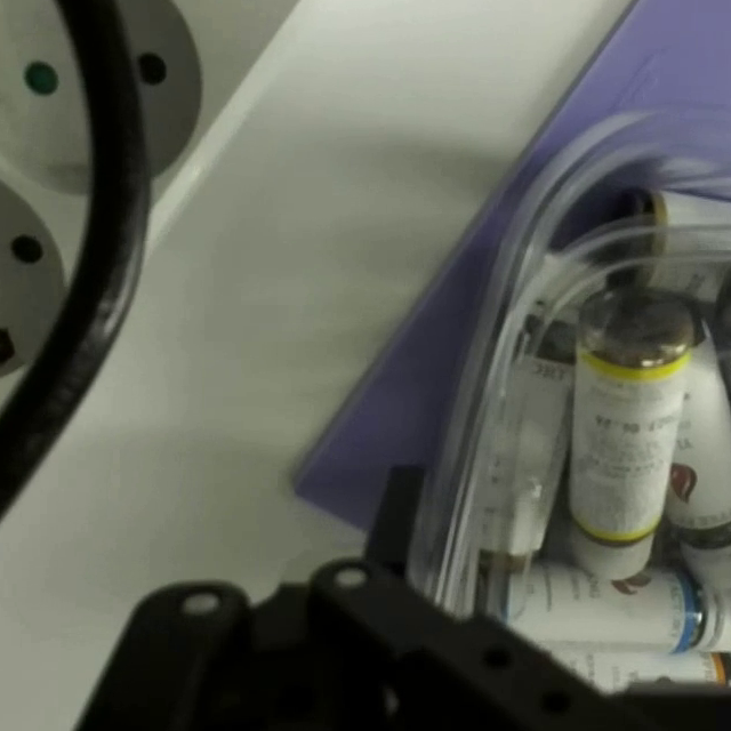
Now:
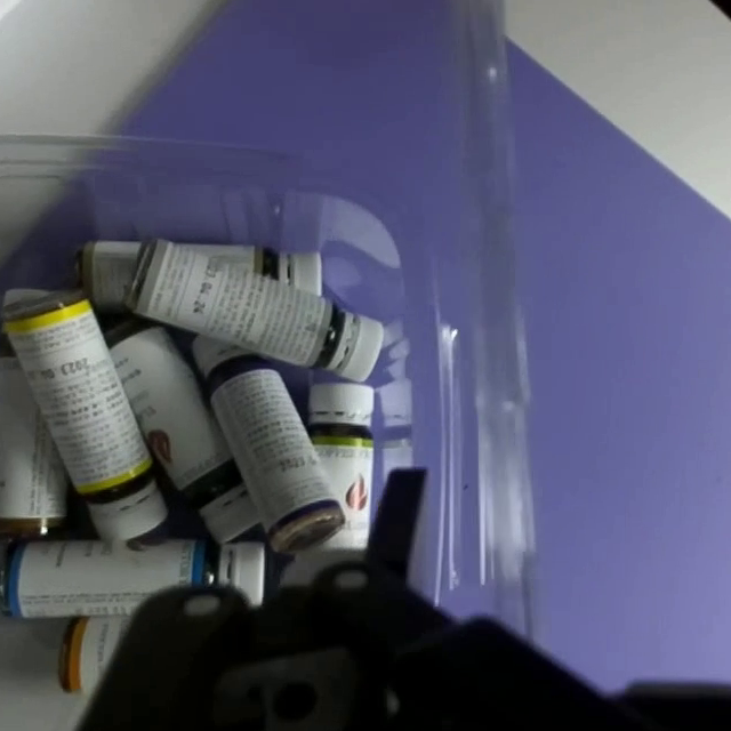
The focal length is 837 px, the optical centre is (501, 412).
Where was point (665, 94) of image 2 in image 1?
out of view
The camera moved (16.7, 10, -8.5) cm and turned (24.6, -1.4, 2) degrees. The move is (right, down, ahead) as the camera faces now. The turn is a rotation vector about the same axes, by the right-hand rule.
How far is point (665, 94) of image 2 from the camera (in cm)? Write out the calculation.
Match in image 1: out of view, so can't triangulate
Depth by eye: about 34.3 cm
